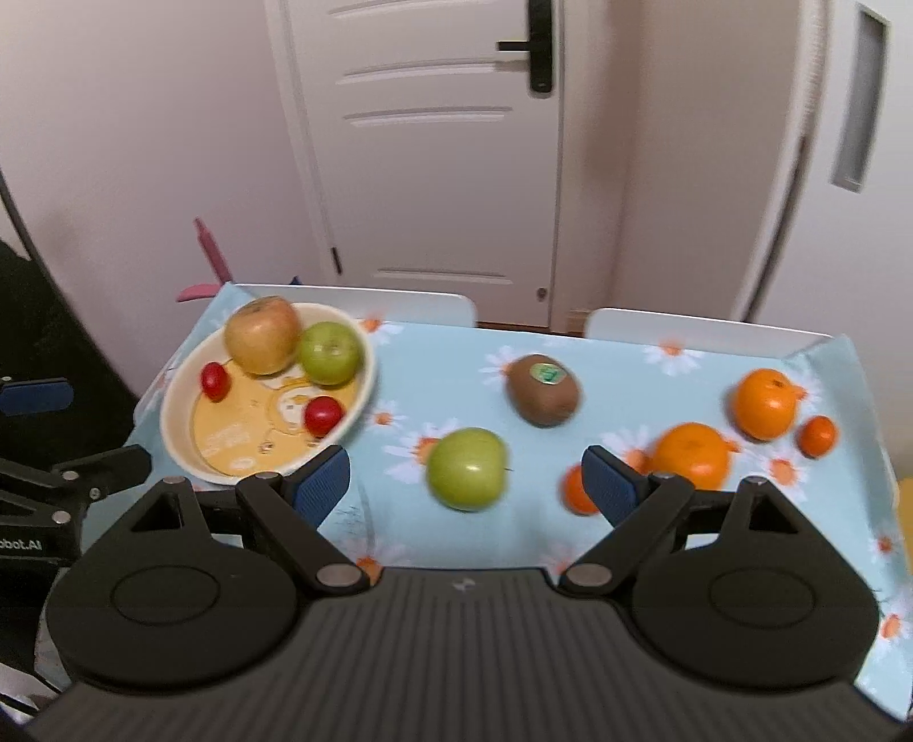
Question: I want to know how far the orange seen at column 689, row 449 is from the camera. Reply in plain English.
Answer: The depth is 24.6 cm.

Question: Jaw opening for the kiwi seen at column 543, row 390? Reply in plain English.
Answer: Something like 5.0 cm.

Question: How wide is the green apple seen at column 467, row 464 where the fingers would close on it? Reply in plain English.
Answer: 4.9 cm

